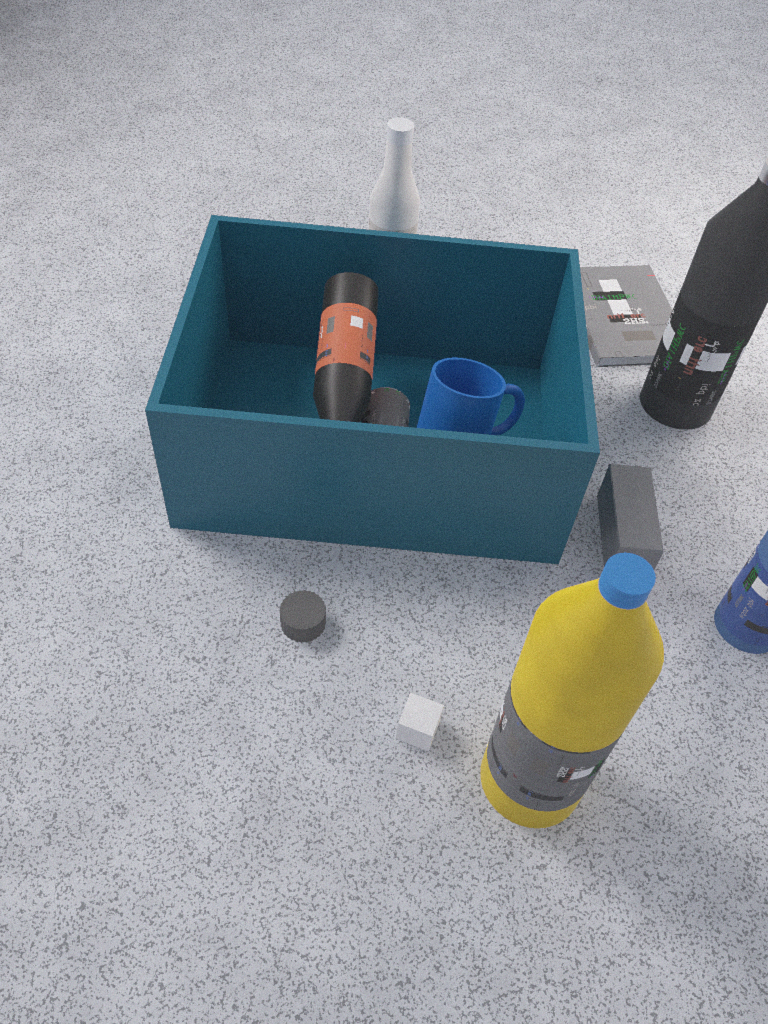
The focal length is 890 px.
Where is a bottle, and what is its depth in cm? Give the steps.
Position in the image: (346, 347)
Edge pixels: (318, 344), (374, 349)
Span in the image = √((374 - 318)² + (349 - 344)²) = 56 px
Physical span ≈ 5.8 cm
Distance from the camera = focal length × physical span / span in the image = 890 × 5.8 / 56 = 92.2 cm
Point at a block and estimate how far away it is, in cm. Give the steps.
Position in the image: (629, 514)
Edge pixels: (599, 520), (657, 514)
Span in the image = √((657 - 599)² + (520 - 514)²) = 58 px
Physical span ≈ 6.2 cm
Distance from the camera = focal length × physical span / span in the image = 890 × 6.2 / 58 = 95.1 cm
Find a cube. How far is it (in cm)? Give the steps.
Position in the image: (419, 721)
Edge pixels: (411, 743), (427, 699)
Span in the image = √((427 - 411)² + (743 - 699)²) = 47 px
Physical span ≈ 4.1 cm
Distance from the camera = focal length × physical span / span in the image = 890 × 4.1 / 47 = 77.6 cm
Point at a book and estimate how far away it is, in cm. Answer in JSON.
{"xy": [623, 314], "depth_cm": 114.4}
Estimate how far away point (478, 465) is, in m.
0.801
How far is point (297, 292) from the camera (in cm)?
102.5
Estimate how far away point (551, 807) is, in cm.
70.1
